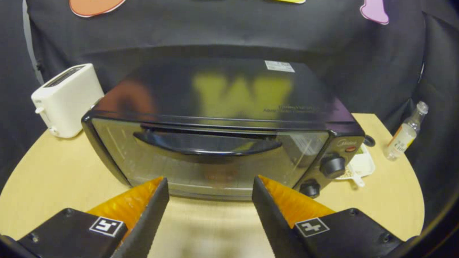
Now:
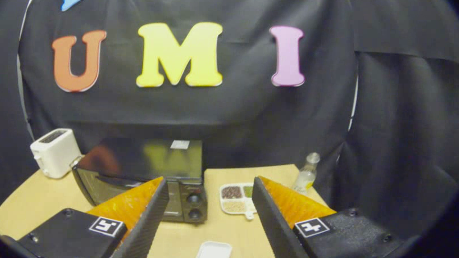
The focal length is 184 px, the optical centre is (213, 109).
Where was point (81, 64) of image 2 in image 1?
out of view
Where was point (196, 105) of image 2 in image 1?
[273, 23]
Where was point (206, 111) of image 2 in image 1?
[287, 33]
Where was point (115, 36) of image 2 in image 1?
out of view
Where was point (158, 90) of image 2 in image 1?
[220, 1]
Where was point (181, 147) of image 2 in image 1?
[282, 69]
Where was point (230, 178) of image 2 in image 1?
hidden
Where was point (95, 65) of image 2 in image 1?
out of view
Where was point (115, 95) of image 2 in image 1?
[155, 10]
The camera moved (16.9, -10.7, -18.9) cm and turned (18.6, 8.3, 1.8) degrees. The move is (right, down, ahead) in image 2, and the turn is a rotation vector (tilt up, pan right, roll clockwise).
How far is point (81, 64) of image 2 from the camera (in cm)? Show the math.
In image 1: out of view, so can't triangulate
Estimated depth ≈ 64.9 cm
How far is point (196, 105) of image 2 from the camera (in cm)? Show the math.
In image 1: (273, 23)
Lens distortion: too large to triangulate
Estimated depth ≈ 74.6 cm
